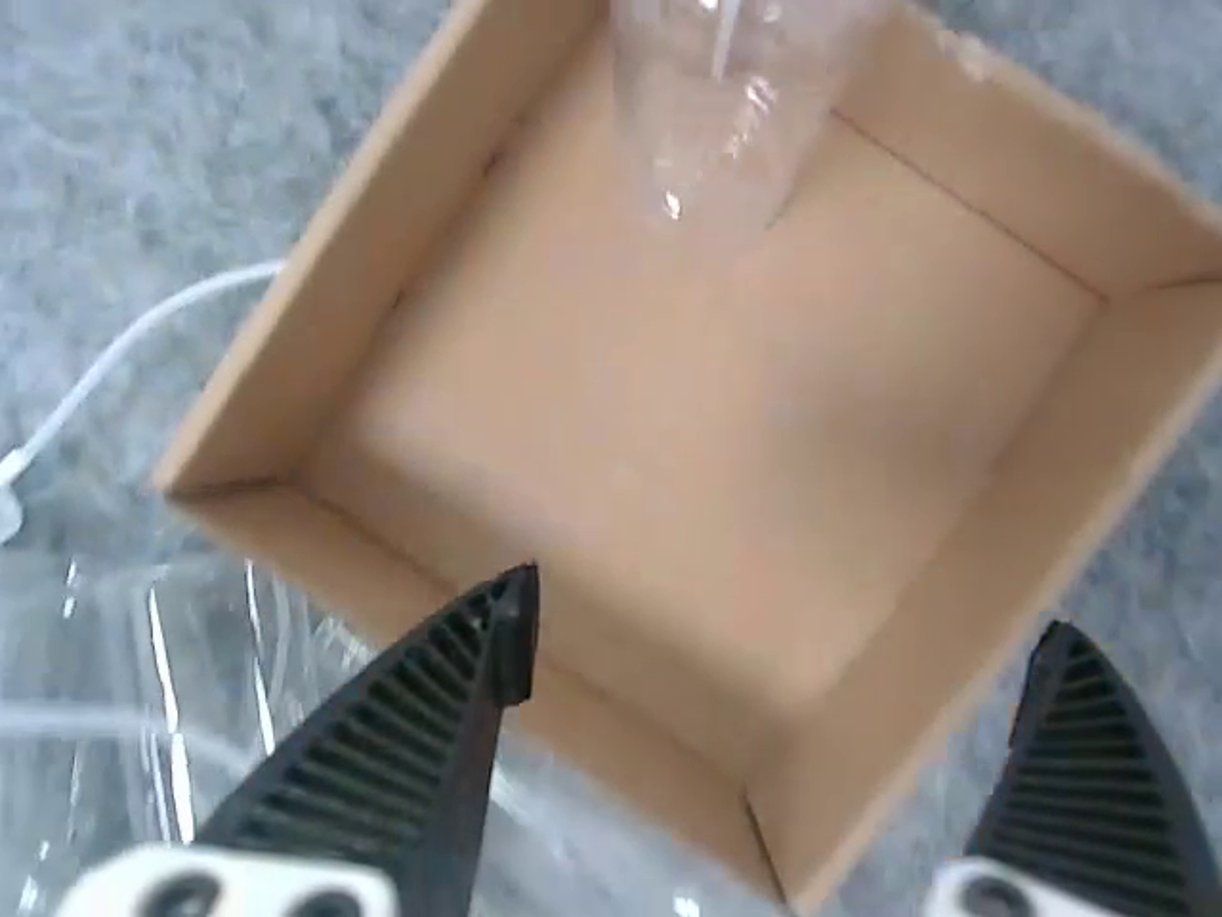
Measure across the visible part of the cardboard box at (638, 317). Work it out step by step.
Physical size ~ 15.5 cm
Edge pixels: (366, 141), (1059, 589)
Size in pixels = sqrt((1059 - 366)**2 + (589 - 141)**2) = 825 px
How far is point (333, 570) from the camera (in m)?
0.183
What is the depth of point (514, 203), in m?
0.216
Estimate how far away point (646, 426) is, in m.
0.215
